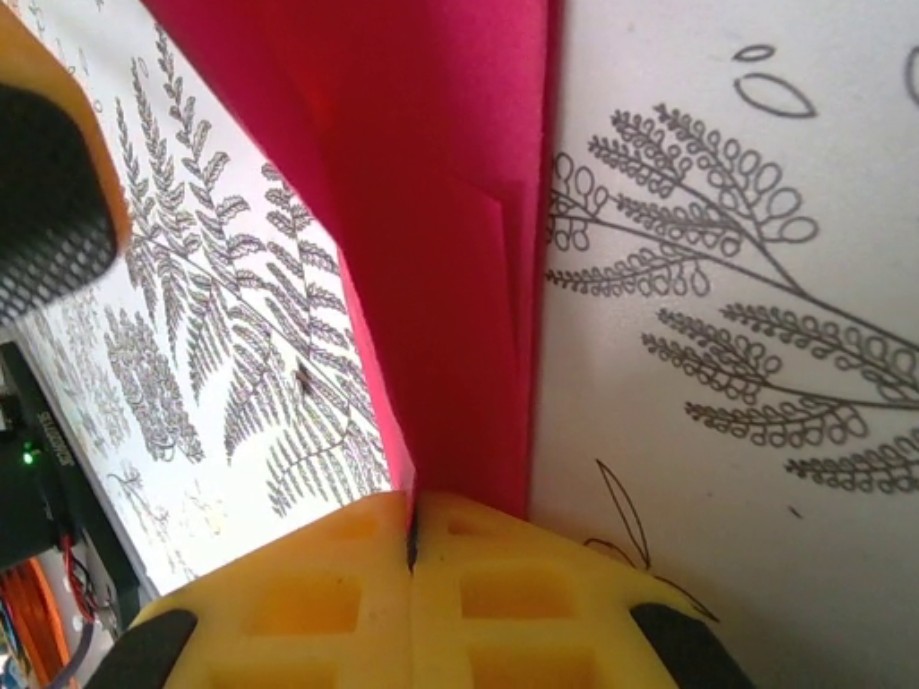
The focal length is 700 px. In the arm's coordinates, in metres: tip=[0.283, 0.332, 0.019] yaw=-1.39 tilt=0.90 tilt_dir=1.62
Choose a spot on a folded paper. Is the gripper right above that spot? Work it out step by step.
Folded paper: pixel (398, 99)
Spot straight below the gripper: (456, 499)
Error right in the picture ≈ -0.002 m
Error up in the picture ≈ 0.056 m
Picture right, in the arm's axes = (cos(yaw), sin(yaw)) = (cos(-1.39), sin(-1.39)) = (0.180, -0.984)
Picture up, in the arm's axes = (-sin(yaw), cos(yaw)) = (0.984, 0.180)
Move = error right · picture right + error up · picture up = -0.002 · (0.180, -0.984) + 0.056 · (0.984, 0.180) = (0.055, 0.012) m
Goal = tip + move = (0.283, 0.332) + (0.055, 0.012) = (0.338, 0.344) m
Distance to move = √(0.055² + 0.012²) = 0.056 m
Lined up (within 0.02 m)? 0.056 ≥ 0.02, so no
